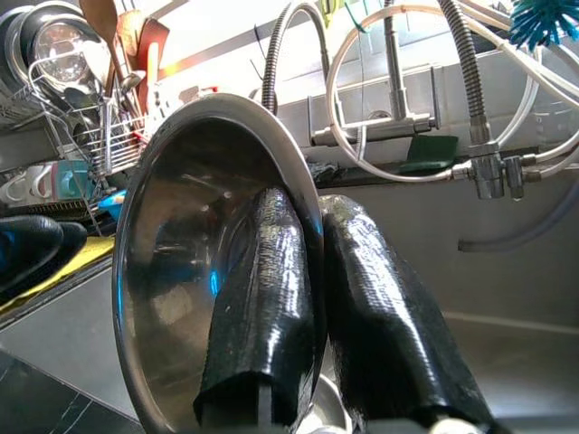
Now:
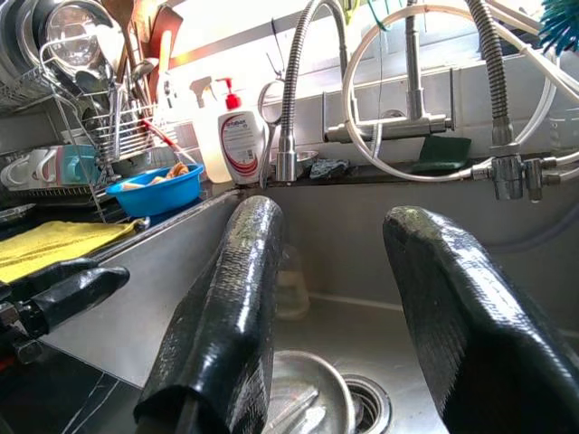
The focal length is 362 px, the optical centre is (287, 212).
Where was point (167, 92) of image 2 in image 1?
[157, 103]
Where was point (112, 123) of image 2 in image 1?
[103, 137]
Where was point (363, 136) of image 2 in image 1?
[348, 138]
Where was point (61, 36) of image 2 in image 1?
[51, 54]
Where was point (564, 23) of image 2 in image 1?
[534, 18]
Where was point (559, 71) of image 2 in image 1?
[539, 66]
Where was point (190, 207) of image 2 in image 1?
hidden
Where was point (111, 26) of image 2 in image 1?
[98, 41]
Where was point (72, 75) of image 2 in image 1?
[61, 91]
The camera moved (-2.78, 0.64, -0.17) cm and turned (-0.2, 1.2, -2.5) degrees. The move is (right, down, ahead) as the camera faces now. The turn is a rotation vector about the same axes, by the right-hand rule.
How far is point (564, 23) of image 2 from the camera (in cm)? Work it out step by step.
In image 1: (534, 18)
Lens distortion: small
With the camera's turn undone = (534, 18) rotated by (0.2, -1.2, 2.5) degrees = (532, 30)
Shift in x = 532 − 564 = -32 px
Pixels from centre = 532 − 287 = 245 px
Depth = (focal length × move right − pixels from centre × move ahead) ÷ shift = (362 × (-2.78) − 245 × (-0.17)) ÷ (-32) = (-1006.36 − (-41.65)) ÷ (-32) = -964.71 ÷ (-32) = 30.1 cm
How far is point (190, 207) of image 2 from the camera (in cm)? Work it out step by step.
In image 1: hidden, so can't triangulate
Depth by eye ≈ 60.4 cm
